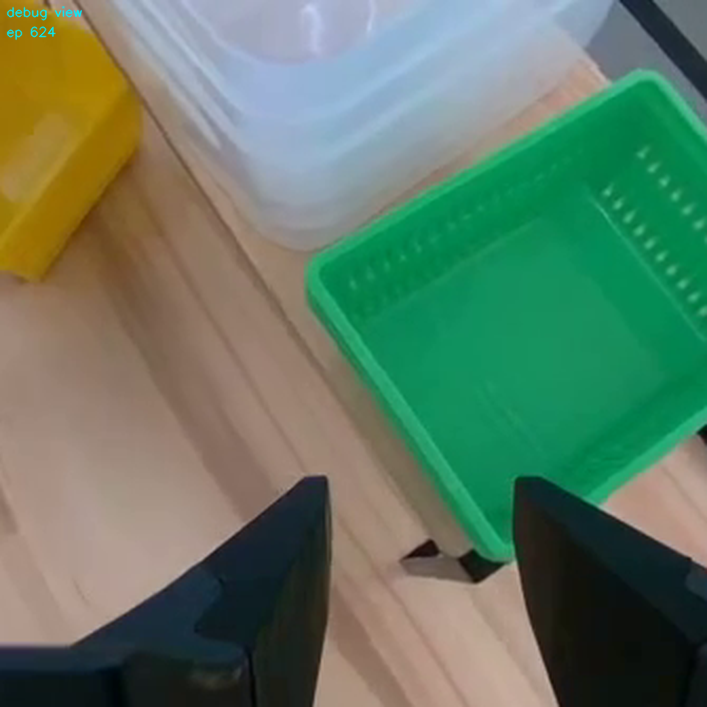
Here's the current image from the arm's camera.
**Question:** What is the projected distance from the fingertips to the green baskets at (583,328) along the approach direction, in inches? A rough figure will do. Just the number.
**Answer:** 7

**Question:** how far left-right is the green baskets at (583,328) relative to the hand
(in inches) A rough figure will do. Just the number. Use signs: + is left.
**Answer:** -3

